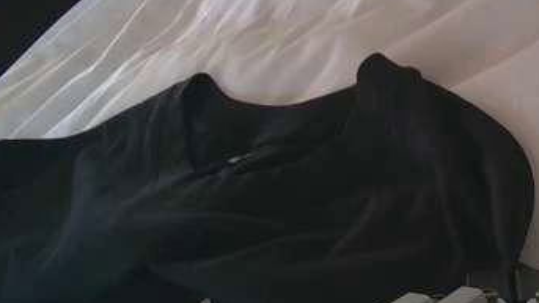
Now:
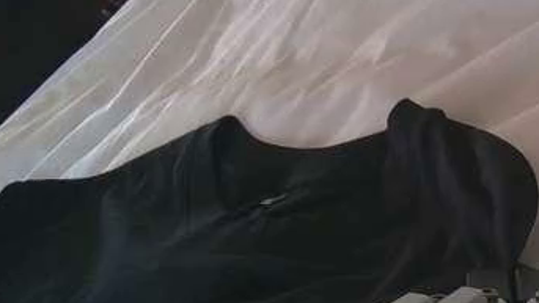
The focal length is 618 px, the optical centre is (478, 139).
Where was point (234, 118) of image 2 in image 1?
[207, 76]
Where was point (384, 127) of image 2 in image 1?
[353, 82]
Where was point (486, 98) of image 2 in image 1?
[457, 51]
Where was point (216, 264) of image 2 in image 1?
[173, 222]
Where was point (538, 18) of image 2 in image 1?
out of view
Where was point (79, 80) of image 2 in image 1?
[66, 42]
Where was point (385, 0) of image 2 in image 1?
out of view
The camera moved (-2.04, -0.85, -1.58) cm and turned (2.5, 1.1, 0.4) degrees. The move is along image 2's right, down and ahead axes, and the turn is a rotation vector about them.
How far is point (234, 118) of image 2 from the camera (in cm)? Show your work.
Same point in image 1: (207, 76)
Lens distortion: small
Corrected for the turn = (207, 76) rotated by (-2.5, -1.1, -0.4) degrees = (193, 105)
Shift in x = 193 - 234 = -41 px
Pixels from centre = 193 - 478 = -285 px
Depth = (focal length × move right - pixels from centre × move ahead) / shift = (618 × (-2.04) - (-285) × (-1.58)) / (-41) = (-1260.72 - 450.3) / (-41) = -1711.02 / (-41) = 41.7 cm
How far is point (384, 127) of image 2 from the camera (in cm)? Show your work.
Same point in image 1: (353, 82)
Lens distortion: small
Corrected for the turn = (353, 82) rotated by (-2.5, -1.1, -0.4) degrees = (341, 110)
Shift in x = 341 - 384 = -43 px
Pixels from centre = 341 - 478 = -137 px
Depth = (focal length × move right - pixels from centre × move ahead) / shift = (618 × (-2.04) - (-137) × (-1.58)) / (-43) = (-1260.72 - 216.46) / (-43) = -1477.18 / (-43) = 34.4 cm
